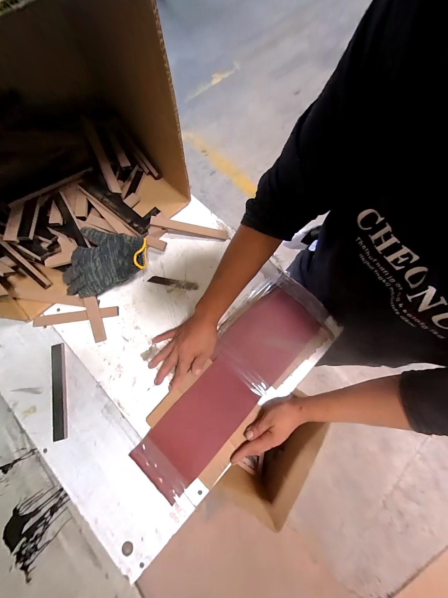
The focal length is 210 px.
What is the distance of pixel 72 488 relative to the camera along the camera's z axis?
36.8cm

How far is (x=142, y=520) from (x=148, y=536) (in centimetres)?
2.6

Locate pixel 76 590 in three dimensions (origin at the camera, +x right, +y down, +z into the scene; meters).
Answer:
(-0.567, 1.114, 0.810)

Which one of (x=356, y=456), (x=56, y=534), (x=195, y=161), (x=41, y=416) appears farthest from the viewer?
(x=195, y=161)

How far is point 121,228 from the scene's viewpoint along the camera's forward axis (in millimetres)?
449

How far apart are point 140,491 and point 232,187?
1.745m

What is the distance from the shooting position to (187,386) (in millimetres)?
407

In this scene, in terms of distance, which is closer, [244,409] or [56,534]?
[244,409]

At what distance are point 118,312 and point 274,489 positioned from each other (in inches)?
45.89

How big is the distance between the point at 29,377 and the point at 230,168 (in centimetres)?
178.7

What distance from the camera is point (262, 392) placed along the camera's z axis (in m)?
0.409

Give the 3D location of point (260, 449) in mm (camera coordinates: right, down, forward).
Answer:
(64, 265, 374)

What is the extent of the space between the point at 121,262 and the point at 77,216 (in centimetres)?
13.5

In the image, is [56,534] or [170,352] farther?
[56,534]

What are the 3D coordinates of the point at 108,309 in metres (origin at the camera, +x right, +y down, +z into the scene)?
(-0.251, 0.022, 0.458)

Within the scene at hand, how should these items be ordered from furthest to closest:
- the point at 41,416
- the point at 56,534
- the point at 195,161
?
the point at 195,161 → the point at 56,534 → the point at 41,416

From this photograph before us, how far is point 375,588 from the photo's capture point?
93.9 cm

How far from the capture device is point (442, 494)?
1041 millimetres

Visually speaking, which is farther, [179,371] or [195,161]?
[195,161]

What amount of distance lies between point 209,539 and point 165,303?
54.51 inches

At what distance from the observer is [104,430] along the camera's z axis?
1.308 ft

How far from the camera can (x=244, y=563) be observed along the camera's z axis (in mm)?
1098

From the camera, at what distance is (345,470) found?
1.094m
